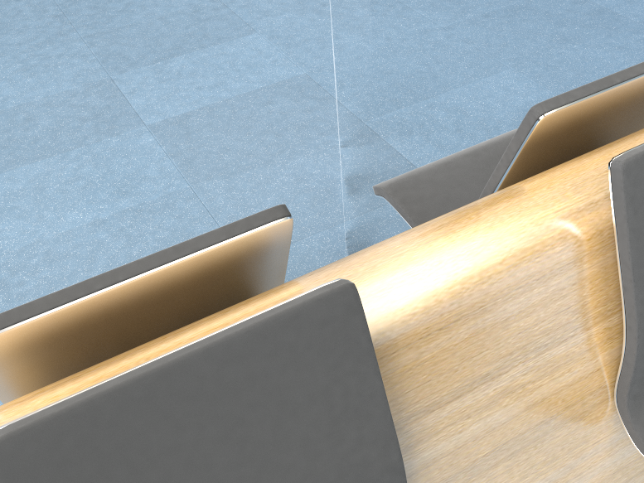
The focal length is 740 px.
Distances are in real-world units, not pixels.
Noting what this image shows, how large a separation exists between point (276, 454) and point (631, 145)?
86cm

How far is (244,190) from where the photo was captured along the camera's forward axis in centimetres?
265

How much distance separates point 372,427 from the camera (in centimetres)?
104

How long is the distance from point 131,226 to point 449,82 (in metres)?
1.46

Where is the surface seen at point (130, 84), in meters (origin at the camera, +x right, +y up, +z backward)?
(-0.85, 0.69, -3.29)

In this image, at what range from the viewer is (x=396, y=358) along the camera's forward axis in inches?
43.8

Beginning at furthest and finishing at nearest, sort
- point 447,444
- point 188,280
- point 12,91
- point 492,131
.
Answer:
1. point 12,91
2. point 492,131
3. point 447,444
4. point 188,280

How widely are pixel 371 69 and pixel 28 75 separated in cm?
158

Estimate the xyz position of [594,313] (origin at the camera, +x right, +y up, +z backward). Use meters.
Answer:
(0.48, -0.13, -1.28)

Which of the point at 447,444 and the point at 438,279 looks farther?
the point at 447,444

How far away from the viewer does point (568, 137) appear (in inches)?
54.9

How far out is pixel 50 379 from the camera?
1153mm

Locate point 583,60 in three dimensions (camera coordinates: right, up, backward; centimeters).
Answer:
(112, 78, -317)

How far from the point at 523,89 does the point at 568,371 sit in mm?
1973

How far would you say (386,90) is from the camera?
10.2ft

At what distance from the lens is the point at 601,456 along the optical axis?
1.39m

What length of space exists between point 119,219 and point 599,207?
69.8 inches

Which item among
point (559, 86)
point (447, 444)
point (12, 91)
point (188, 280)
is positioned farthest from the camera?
point (12, 91)

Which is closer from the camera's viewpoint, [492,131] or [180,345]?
[180,345]

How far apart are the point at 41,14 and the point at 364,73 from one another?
187 cm

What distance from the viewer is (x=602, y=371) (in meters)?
1.33

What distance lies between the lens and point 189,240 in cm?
106
